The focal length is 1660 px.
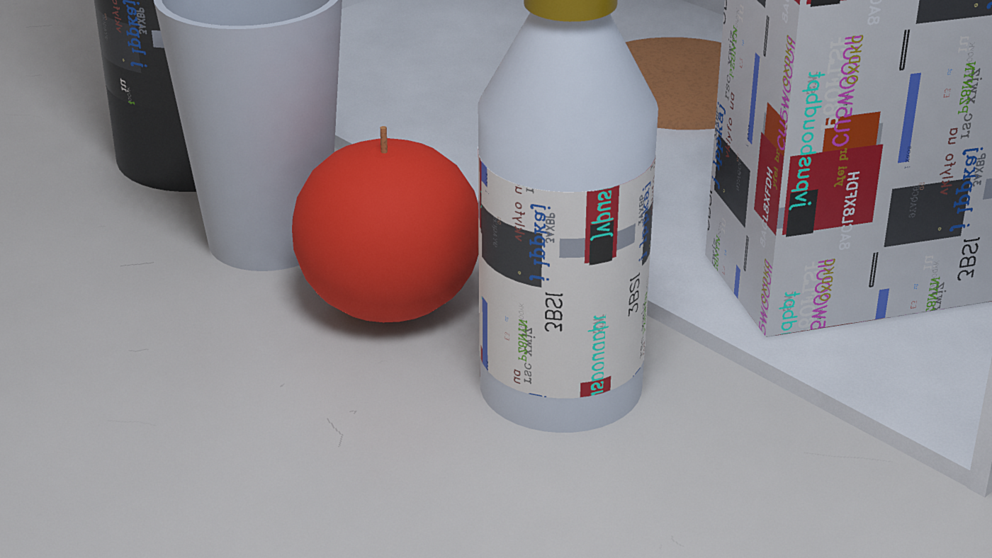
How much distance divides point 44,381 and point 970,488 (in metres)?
0.33

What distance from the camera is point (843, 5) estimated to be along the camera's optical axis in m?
0.56

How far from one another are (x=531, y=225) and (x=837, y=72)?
121 millimetres

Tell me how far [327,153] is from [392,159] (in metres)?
0.06

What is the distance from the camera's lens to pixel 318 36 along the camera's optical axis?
626 mm

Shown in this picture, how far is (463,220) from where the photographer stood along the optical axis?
2.023 feet

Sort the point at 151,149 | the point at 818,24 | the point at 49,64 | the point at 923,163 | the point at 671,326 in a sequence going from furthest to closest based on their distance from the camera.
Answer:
the point at 49,64, the point at 151,149, the point at 671,326, the point at 923,163, the point at 818,24

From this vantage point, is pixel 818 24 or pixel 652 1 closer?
pixel 818 24

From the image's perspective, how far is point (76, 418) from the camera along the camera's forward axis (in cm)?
59.1

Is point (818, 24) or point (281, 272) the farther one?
point (281, 272)

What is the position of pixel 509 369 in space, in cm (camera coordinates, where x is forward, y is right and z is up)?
(57.8, 0.5, -3.2)

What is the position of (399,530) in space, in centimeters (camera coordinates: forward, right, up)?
(54.0, -3.2, -8.2)

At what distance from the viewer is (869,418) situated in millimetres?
580

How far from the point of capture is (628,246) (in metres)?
0.55

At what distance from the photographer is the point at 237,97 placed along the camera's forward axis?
0.63 meters

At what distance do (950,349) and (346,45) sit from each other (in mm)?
370

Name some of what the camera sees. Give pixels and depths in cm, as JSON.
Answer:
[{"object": "cup", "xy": [253, 114], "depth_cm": 63.1}]

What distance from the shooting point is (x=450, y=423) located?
0.59 m
